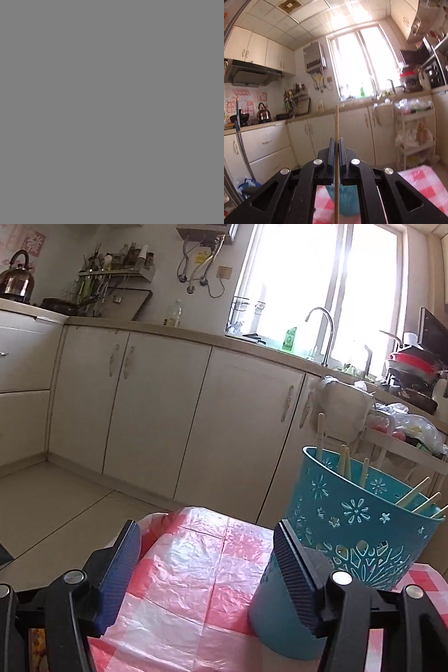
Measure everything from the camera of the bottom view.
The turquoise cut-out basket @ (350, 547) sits 13.9 cm from the camera.
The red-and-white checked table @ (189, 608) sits 20.4 cm from the camera.
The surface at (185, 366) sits 102.3 cm from the camera.
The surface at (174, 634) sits 17.1 cm from the camera.
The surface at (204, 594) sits 22.7 cm from the camera.
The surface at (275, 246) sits 141.7 cm from the camera.
